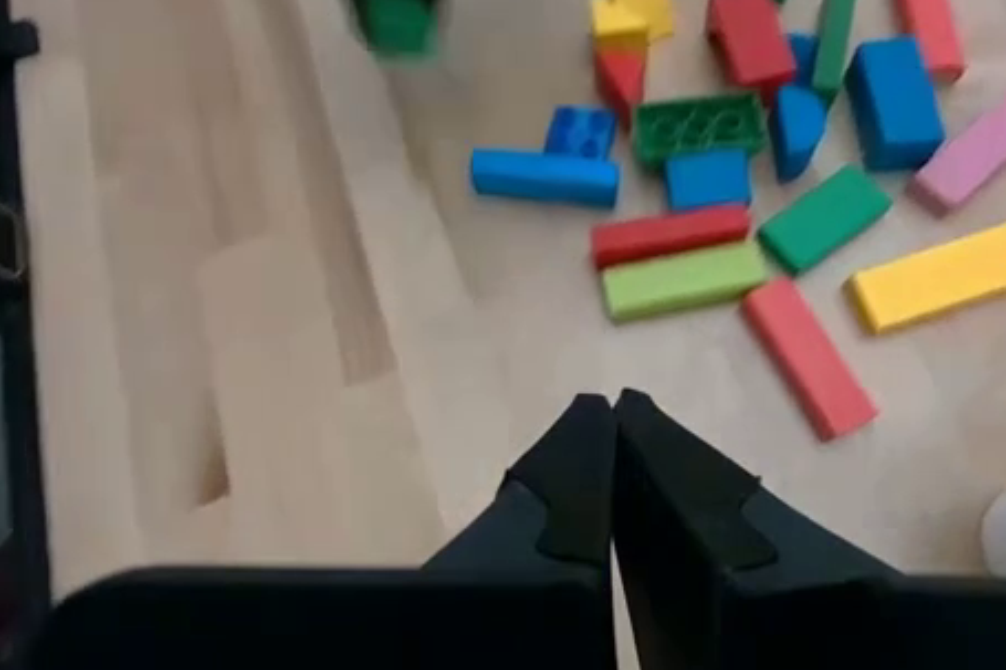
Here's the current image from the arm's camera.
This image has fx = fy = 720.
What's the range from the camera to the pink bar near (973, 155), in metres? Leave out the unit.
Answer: 0.350
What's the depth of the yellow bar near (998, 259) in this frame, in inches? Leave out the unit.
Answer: 13.0
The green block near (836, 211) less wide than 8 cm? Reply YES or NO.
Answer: YES
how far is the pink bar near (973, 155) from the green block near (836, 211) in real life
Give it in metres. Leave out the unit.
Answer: 0.075
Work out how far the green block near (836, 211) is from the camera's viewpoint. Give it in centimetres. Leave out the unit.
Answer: 34.7
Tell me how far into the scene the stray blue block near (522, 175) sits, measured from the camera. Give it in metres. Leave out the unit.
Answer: 0.360
